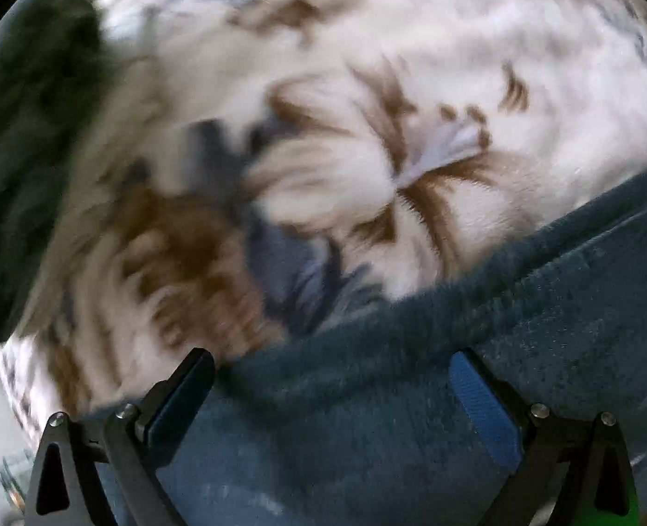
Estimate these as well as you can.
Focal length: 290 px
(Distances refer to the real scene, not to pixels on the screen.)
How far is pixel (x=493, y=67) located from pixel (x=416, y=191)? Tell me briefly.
approx 2.5 in
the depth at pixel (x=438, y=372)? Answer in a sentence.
I'd say 3.9 in.
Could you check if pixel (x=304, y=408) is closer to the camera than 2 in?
no
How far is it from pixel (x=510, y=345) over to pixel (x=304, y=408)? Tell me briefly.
Roughly 3.5 in in a straight line.
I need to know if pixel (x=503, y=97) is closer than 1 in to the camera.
no
